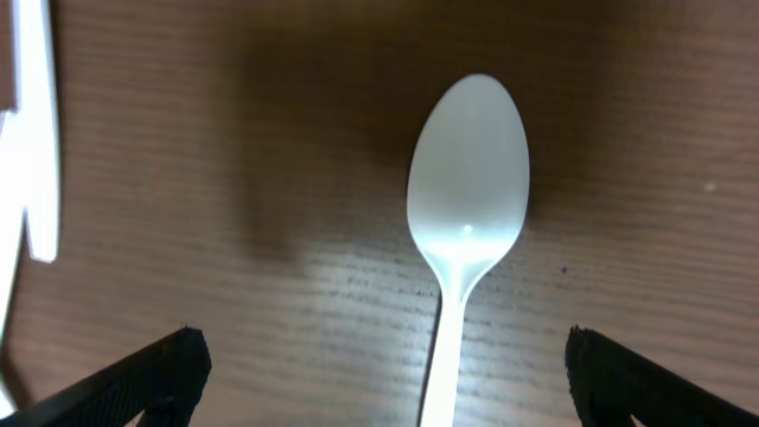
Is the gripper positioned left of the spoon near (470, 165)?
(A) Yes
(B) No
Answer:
A
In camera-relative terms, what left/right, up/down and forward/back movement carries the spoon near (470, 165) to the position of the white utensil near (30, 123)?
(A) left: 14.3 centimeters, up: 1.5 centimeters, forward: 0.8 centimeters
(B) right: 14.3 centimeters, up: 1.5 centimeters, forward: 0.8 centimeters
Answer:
A
